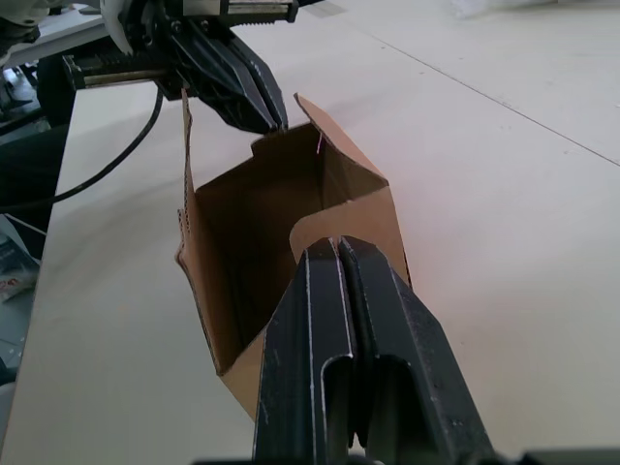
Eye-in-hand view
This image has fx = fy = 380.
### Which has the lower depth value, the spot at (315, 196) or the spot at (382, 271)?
spot at (382, 271)

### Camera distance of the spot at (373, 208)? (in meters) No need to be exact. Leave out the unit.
0.11

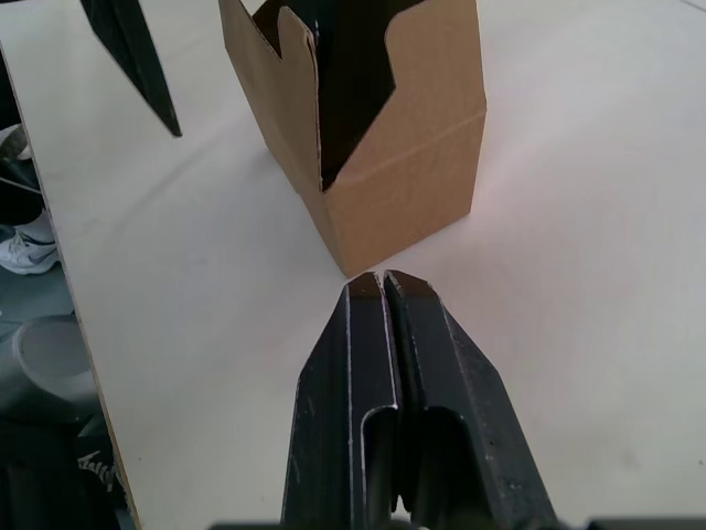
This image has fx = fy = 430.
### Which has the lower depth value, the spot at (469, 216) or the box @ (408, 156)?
box @ (408, 156)

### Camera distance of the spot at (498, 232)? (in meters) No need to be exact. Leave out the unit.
0.19

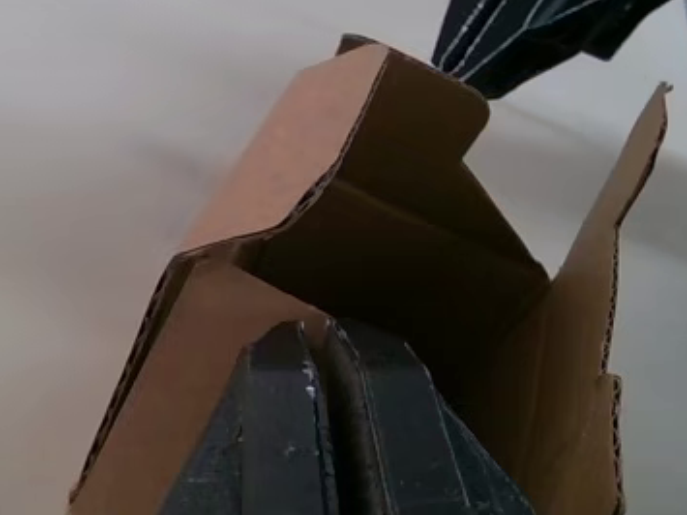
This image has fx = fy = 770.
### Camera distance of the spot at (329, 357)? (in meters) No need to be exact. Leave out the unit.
0.09

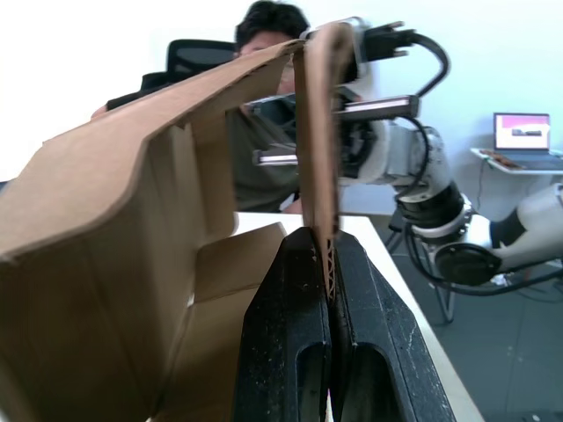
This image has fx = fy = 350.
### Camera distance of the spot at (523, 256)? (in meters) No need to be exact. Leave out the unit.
0.33

